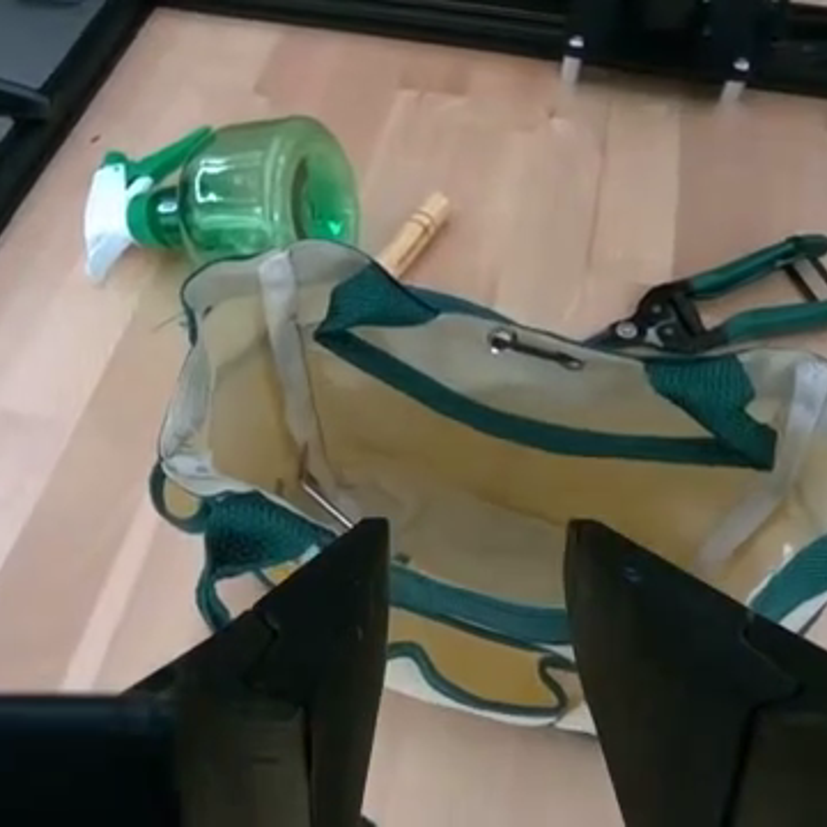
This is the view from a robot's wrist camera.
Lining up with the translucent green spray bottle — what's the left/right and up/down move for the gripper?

Left 0.080 meters, up 0.037 meters.

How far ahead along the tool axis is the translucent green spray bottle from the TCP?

0.263 meters.

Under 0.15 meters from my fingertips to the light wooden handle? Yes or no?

No.

